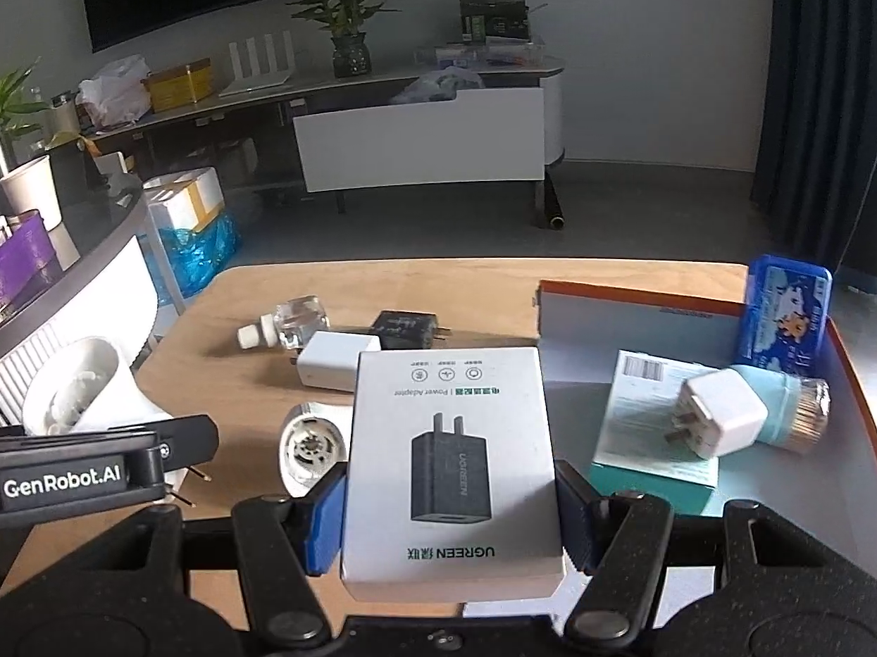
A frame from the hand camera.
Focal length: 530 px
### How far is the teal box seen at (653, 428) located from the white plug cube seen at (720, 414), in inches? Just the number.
1.6

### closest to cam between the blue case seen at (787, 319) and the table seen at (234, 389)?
blue case

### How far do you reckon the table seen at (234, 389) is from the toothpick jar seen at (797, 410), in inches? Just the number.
15.2

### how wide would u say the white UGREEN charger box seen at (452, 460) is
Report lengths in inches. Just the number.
1.9

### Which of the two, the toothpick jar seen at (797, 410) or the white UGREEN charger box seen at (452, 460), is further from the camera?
toothpick jar

